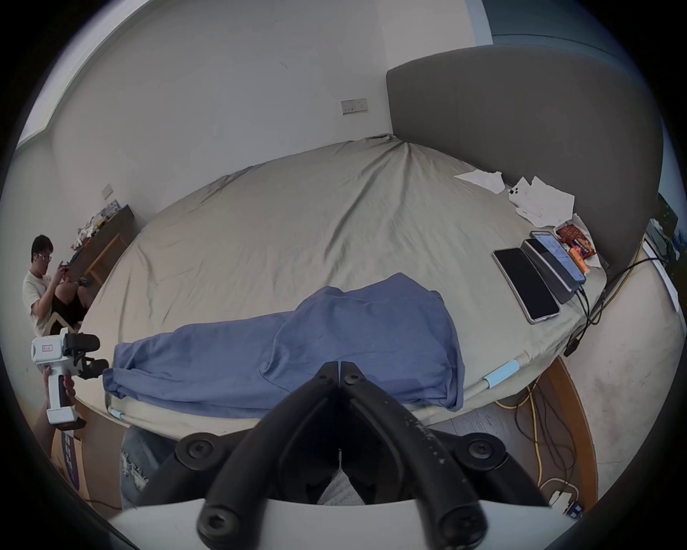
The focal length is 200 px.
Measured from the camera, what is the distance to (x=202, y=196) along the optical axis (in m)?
0.979

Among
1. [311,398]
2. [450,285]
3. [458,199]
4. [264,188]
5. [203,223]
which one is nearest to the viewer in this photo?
[311,398]

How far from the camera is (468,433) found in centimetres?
44.0

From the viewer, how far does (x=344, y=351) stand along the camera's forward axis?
20.0 centimetres

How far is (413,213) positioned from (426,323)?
1.021 feet

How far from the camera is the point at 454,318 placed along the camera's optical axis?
250 mm

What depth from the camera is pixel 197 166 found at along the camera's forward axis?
108.4cm

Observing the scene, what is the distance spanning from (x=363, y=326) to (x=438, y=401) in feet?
0.369

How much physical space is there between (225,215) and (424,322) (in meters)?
0.732

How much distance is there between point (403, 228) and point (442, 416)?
379mm

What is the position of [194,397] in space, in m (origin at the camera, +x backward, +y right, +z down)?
(-0.181, -0.189, 0.155)

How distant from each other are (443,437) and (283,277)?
34.3cm

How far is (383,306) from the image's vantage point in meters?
0.226

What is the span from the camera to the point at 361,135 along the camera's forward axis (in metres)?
1.217

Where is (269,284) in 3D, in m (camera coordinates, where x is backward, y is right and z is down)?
(-0.351, -0.134, 0.015)

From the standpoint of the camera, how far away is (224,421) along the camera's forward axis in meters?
0.185

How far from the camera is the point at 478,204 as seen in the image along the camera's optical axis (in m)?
0.432

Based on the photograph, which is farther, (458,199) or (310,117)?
(310,117)

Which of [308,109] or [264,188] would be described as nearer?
[264,188]

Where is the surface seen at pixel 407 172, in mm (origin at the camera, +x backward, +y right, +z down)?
(-626, 221, -358)

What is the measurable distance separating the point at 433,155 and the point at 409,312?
86.0 cm

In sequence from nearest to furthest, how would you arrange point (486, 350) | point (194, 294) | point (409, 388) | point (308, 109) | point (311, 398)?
point (311, 398)
point (409, 388)
point (486, 350)
point (194, 294)
point (308, 109)

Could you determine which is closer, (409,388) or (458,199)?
(409,388)
